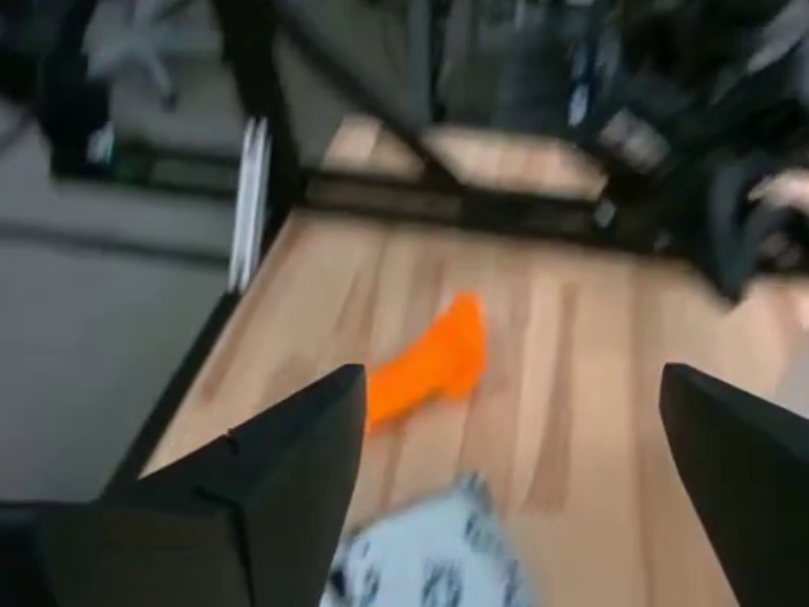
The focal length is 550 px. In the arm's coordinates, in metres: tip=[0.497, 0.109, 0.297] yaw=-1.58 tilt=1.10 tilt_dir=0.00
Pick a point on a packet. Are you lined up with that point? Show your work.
Packet: pixel (428, 565)
Going straight down, the gripper lands: below the image
Offset right in the image ≈ -0.044 m
Offset up in the image ≈ 0.049 m
Image right, in the arm's axes = (cos(yaw), sin(yaw)) = (cos(-1.58), sin(-1.58)) = (-0.009, -1.000)
Image up, in the arm's axes = (-sin(yaw), cos(yaw)) = (1.000, -0.009)
Move = offset right × image right + offset up × image up = -0.044 × (-0.009, -1.000) + 0.049 × (1.000, -0.009) = (0.049, 0.044) m
Goal = tip + move = (0.497, 0.109) + (0.049, 0.044) = (0.546, 0.153) m
Distance to move = √(0.049² + 0.044²) = 0.066 m
Lined up (within 0.02 m)? 0.066 ≥ 0.02, so no
